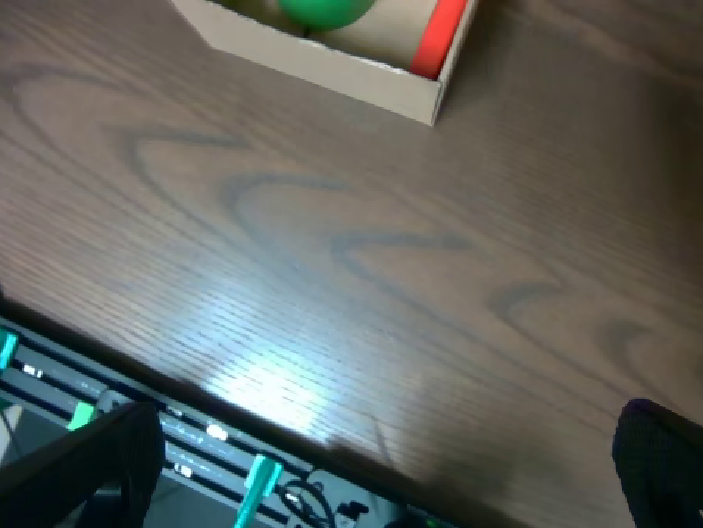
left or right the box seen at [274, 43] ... Left.
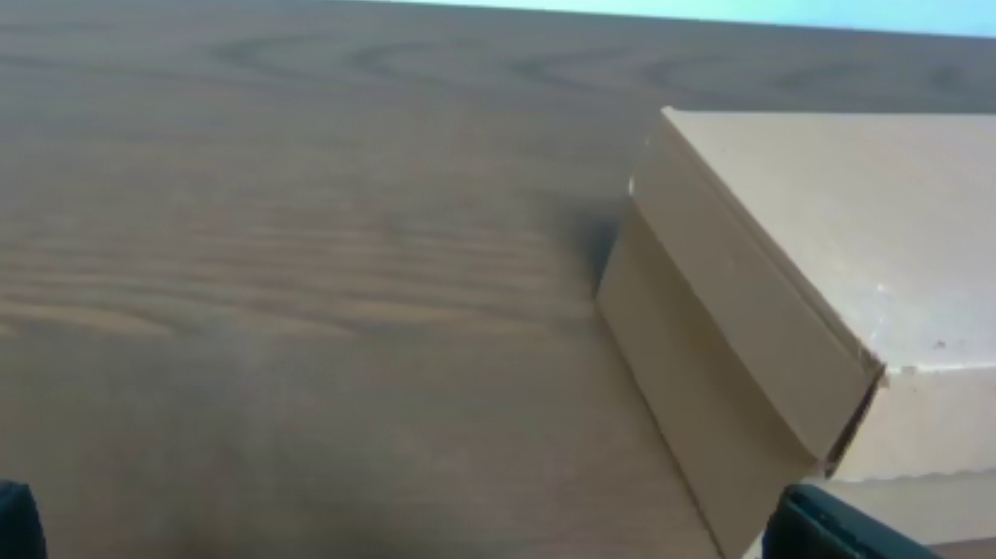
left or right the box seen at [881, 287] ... Right.
